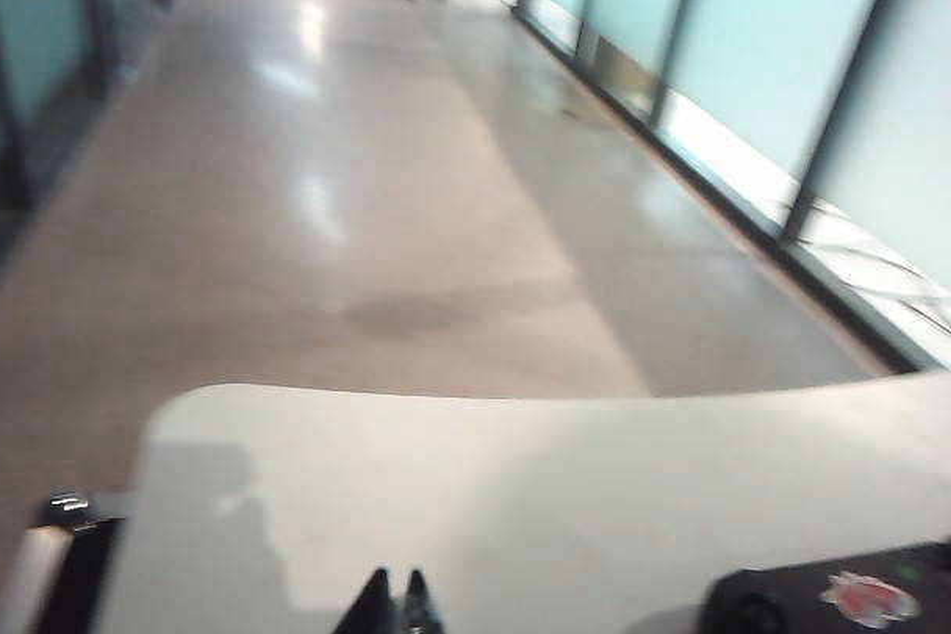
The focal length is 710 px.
Operator: gripper has to go left to reach the red-and-white sticker located at (873, 603)? (Y/N)
Robot: N.
Operator: If the hand keeps moving straight where it points, how far until the fingertips are level with the red-and-white sticker located at (873, 603)? Give it in millimeters. Number only.
Robot: 214
